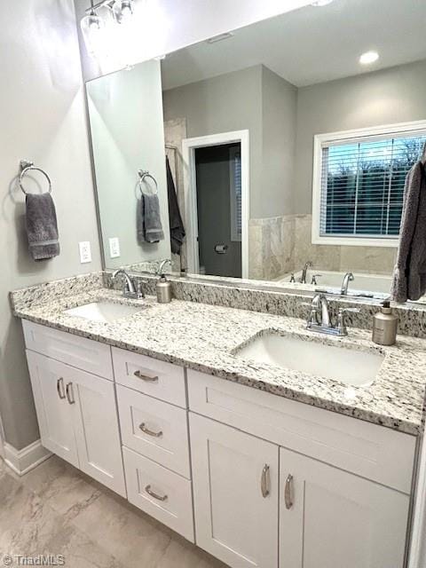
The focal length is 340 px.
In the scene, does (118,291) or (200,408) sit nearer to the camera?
(200,408)

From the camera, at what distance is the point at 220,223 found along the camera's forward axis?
1.67m

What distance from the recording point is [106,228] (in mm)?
2074

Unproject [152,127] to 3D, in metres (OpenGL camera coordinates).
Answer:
(-0.32, 0.84, -1.83)

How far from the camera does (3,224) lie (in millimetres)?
1628

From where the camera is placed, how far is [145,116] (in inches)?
73.2

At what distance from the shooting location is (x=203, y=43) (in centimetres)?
148

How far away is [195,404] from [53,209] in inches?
48.8

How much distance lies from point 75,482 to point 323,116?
210cm

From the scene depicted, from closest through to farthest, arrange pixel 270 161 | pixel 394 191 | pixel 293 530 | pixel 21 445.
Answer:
pixel 293 530 < pixel 394 191 < pixel 270 161 < pixel 21 445

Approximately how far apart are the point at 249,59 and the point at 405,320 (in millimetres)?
1222

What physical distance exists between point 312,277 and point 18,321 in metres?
1.47

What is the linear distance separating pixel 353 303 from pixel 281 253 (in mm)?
378

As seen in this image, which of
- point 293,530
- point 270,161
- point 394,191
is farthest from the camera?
point 270,161

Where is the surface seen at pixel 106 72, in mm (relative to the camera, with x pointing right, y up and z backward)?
(-557, 1112, -1803)

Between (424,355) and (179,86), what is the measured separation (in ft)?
5.02

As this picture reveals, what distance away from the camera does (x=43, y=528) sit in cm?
154

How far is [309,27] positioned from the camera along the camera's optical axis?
1289 mm

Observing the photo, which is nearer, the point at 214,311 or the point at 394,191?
the point at 394,191

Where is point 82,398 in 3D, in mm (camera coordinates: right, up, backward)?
(-591, -518, -1559)

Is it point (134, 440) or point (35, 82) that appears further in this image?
point (35, 82)

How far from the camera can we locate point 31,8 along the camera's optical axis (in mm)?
1634

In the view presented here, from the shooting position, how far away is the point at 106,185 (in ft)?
6.64
